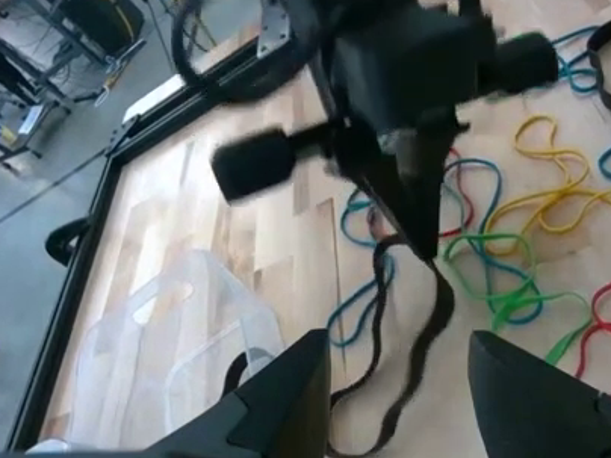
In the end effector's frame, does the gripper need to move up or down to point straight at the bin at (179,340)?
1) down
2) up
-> 1
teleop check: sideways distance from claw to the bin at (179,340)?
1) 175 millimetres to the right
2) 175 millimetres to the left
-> 2
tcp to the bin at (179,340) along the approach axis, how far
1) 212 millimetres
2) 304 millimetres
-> 2
